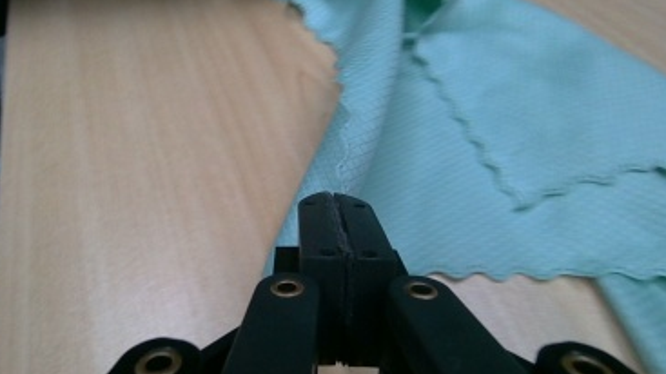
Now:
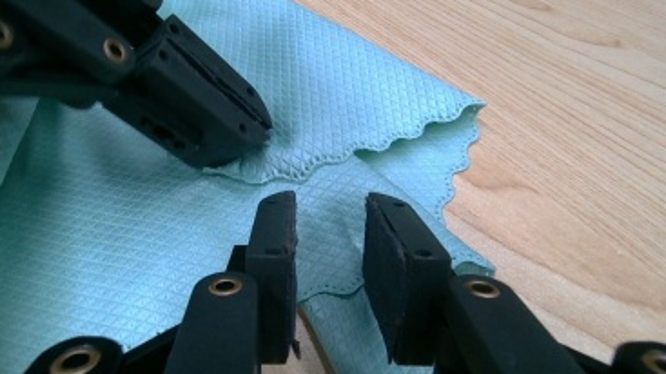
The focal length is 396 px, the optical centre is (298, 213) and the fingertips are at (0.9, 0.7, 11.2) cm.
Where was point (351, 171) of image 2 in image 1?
[653, 181]
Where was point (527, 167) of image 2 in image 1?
out of view
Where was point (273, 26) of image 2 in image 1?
[569, 48]
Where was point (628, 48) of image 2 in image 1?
out of view
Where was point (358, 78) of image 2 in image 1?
[654, 105]
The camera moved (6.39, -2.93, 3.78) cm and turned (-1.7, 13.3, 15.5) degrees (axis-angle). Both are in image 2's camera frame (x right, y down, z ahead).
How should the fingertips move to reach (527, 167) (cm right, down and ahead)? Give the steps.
In image 1: out of view, so can't triangulate
Depth by eye ≈ 13.1 cm
Right of the camera = (x − centre x) × depth ÷ focal length = (527 − 298) × 13.1 ÷ 396 = 7.6 cm
Down from the camera = (y − centre y) × depth ÷ focal length = (167 − 213) × 13.1 ÷ 396 = -1.5 cm
Offset = (right, down, depth) − fingertips = (7.6, -1.5, 13.1) − (0.9, 0.7, 11.2) = (6.7, -2.2, 1.9) cm
Would the fingertips close on that exact spot? no
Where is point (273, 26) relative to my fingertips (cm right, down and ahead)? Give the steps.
In image 1: (569, 48)
Lens distortion: small
Without the rotation = (569, 48) rotated by (1.7, -13.3, -15.5) degrees = (406, 3)
Shift in x = 406 − 273 = 133 px
Pixels from centre = 406 − 298 = 108 px
Depth = (focal length × move right − pixels from centre × move ahead) ÷ shift = (396 × 6.39 − 108 × 3.78) ÷ 133 = (2530.44 − 408.24) ÷ 133 = 2122.2 ÷ 133 = 16.0 cm
Right of the camera = (x − centre x) × depth ÷ focal length = (273 − 298) × 16.0 ÷ 396 = -1.0 cm
Down from the camera = (y − centre y) × depth ÷ focal length = (26 − 213) × 16.0 ÷ 396 = -7.6 cm
Offset = (right, down, depth) − fingertips = (-1.0, -7.6, 16.0) − (0.9, 0.7, 11.2) = (-1.9, -8.3, 4.8) cm
Would the fingertips close on that exact spot? no
